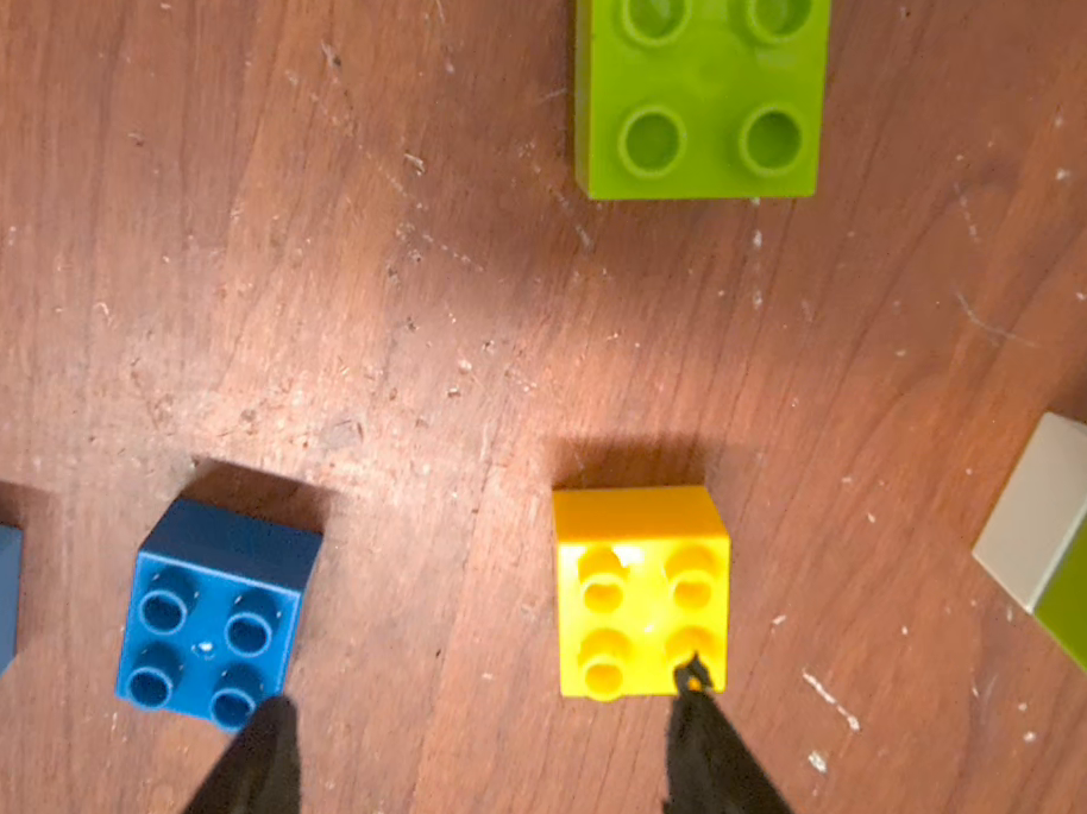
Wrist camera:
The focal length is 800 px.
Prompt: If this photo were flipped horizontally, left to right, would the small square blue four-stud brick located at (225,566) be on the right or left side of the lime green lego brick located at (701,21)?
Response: right

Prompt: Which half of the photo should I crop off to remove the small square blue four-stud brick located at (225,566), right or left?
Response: left

